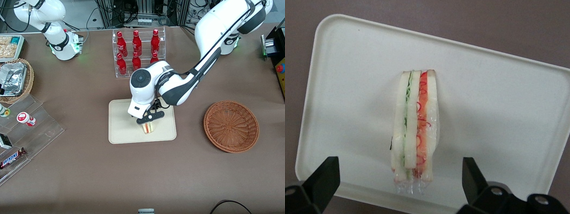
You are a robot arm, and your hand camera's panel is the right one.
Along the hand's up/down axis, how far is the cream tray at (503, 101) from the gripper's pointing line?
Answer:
About 1.8 centimeters up.
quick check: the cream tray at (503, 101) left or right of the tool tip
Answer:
Right for the cream tray at (503, 101).
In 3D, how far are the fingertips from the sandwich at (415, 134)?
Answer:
The fingertips are 6.9 centimeters from the sandwich at (415, 134).
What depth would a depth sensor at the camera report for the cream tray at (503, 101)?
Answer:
The cream tray at (503, 101) sits about 29.7 centimeters away.
